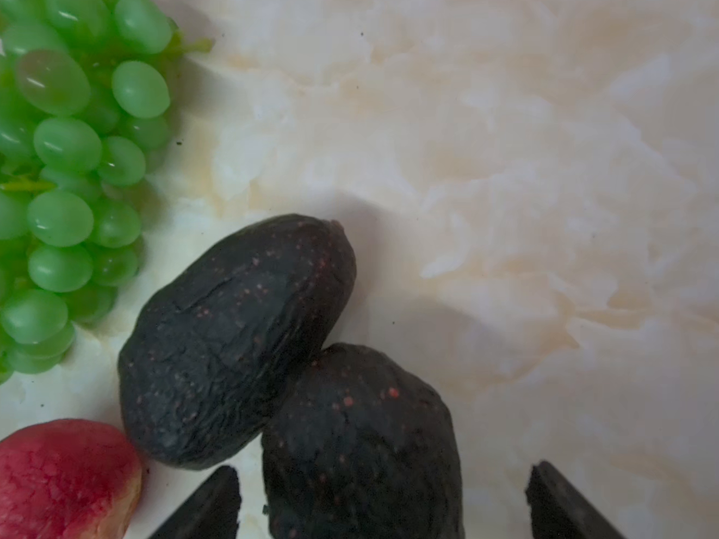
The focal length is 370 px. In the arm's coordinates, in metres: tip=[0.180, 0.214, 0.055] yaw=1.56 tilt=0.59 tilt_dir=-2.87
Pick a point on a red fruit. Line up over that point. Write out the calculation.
Red fruit: at (44, 502)
Spot straight below the gripper: (376, 485)
Offset right in the image ≈ -0.107 m
Offset up in the image ≈ -0.014 m
Image right, in the arm's axes = (cos(yaw), sin(yaw)) = (cos(1.56), sin(1.56)) = (0.011, 1.000)
Image up, in the arm's axes = (-sin(yaw), cos(yaw)) = (-1.000, 0.011)
Move = offset right * image right + offset up * image up = -0.107 * (0.011, 1.000) + (-0.014) * (-1.000, 0.011) = (0.013, -0.107) m
New position = tip + move = (0.180, 0.214) + (0.013, -0.107) = (0.193, 0.107) m
Length of the move = sqrt(0.013^2 + (-0.107)^2) = 0.108 m
Lined up to begin with (within 0.02 m)? 0.108 >= 0.02, so no
